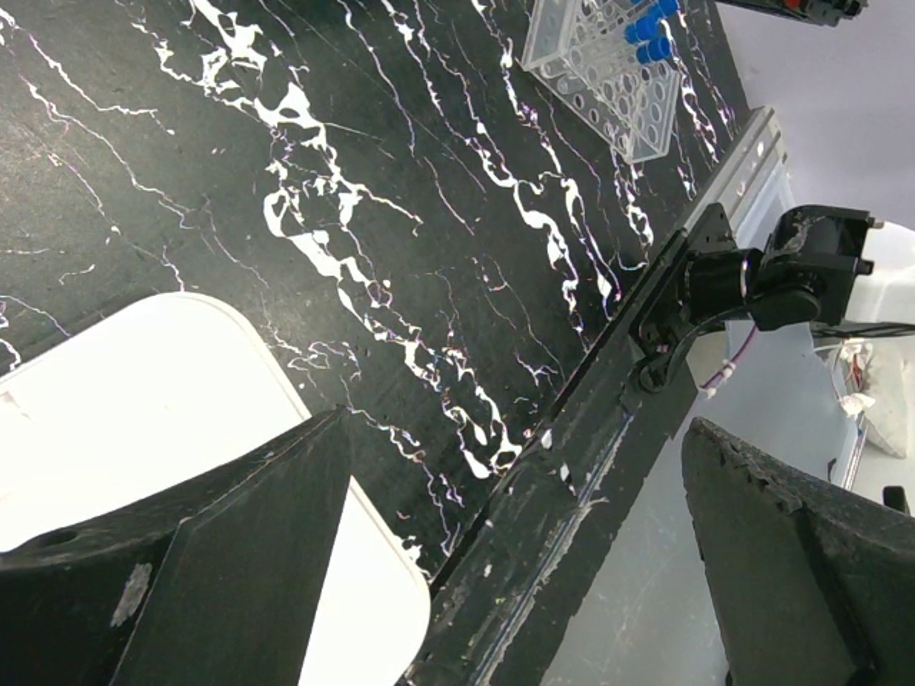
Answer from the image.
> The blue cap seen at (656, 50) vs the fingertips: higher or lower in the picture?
higher
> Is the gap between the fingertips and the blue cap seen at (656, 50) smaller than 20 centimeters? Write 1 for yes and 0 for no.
0
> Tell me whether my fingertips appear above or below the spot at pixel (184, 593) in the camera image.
above
